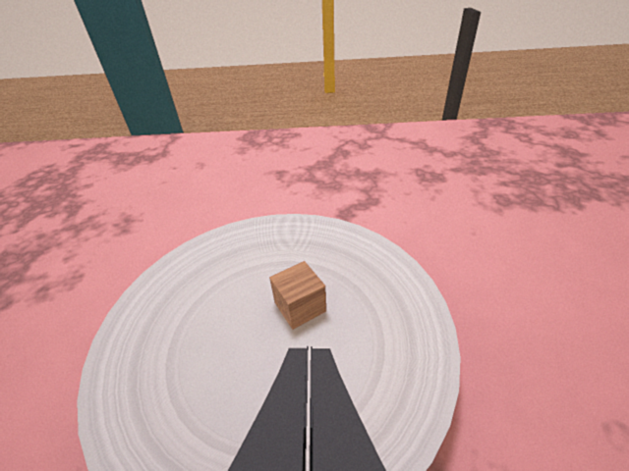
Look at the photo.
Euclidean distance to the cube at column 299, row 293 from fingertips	92 mm
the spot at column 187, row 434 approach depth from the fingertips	46 mm
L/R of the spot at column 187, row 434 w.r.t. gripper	Left
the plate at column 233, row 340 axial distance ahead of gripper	96 mm
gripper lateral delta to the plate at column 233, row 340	Left: 52 mm
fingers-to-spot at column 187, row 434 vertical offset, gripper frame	Down: 66 mm
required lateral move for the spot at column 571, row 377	Right
